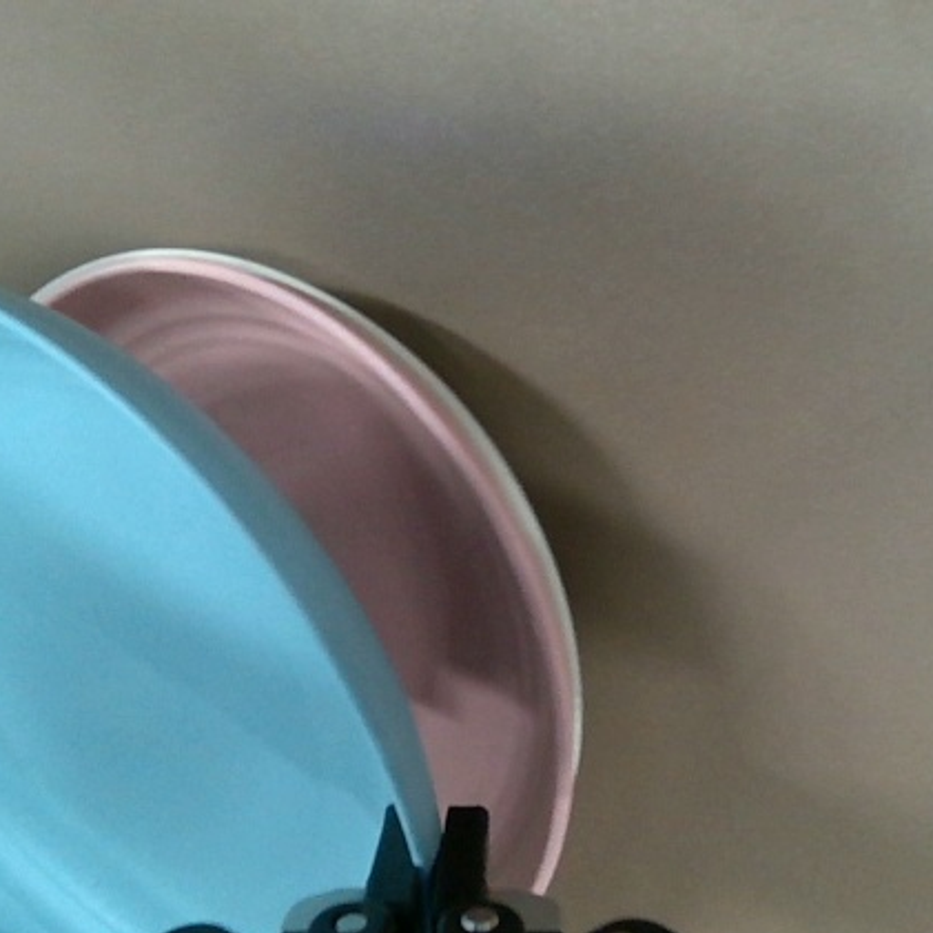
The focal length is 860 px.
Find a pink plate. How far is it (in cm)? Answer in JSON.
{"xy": [364, 442], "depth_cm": 19.6}
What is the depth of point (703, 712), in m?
0.205
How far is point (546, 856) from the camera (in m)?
0.181
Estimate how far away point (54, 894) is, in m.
0.210
